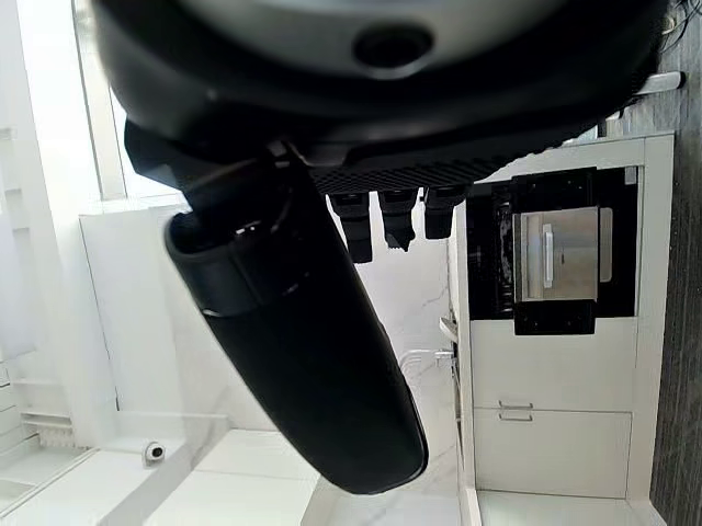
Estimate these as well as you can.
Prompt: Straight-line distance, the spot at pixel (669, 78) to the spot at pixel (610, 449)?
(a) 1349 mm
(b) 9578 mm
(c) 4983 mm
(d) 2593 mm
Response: (a)

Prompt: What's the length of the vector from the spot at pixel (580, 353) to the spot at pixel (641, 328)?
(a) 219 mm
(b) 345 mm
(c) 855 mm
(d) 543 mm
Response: (a)

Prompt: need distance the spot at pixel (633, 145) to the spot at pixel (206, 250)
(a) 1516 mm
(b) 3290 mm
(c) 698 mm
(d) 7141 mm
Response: (a)

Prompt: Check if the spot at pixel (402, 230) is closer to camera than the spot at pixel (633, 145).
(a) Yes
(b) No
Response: (a)

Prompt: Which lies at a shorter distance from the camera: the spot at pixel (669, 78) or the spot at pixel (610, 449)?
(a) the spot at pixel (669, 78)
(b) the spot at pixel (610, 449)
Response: (a)

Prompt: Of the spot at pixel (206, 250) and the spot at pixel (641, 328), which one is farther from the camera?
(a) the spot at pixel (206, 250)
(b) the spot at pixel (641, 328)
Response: (b)

